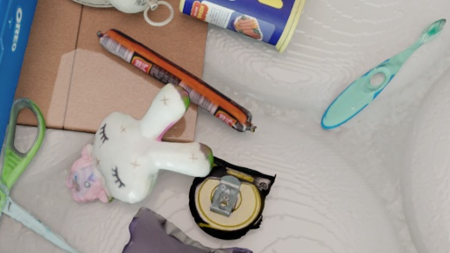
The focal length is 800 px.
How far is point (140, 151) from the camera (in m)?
0.608
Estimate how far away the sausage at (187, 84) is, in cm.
65.0
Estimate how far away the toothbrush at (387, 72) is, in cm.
65.0
